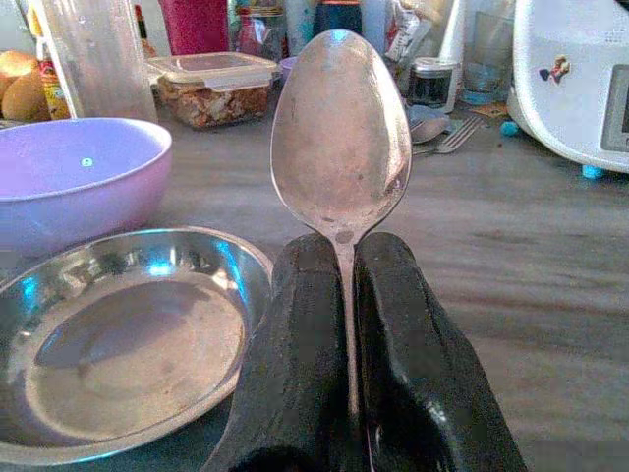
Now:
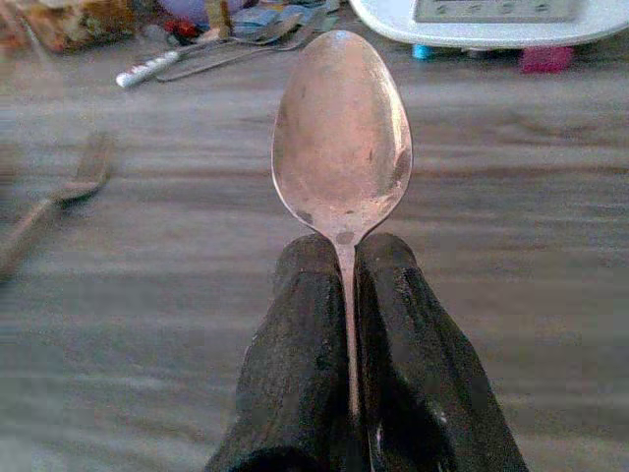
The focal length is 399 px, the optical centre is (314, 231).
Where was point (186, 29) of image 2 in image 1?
hidden
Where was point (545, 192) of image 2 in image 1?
out of view
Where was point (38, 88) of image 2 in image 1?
[208, 170]
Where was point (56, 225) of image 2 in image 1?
hidden
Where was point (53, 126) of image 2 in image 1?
[276, 221]
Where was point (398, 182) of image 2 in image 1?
moved
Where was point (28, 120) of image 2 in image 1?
[239, 211]
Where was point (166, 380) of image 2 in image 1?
out of view
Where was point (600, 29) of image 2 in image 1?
out of view
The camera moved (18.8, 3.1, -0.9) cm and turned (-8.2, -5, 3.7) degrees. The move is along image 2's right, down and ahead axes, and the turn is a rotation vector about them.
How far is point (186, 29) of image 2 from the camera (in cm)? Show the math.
Match in image 1: hidden, so can't triangulate
Depth by eye ≈ 44.6 cm
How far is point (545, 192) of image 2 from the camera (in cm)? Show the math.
Match in image 1: out of view, so can't triangulate
Depth by eye ≈ 16.7 cm
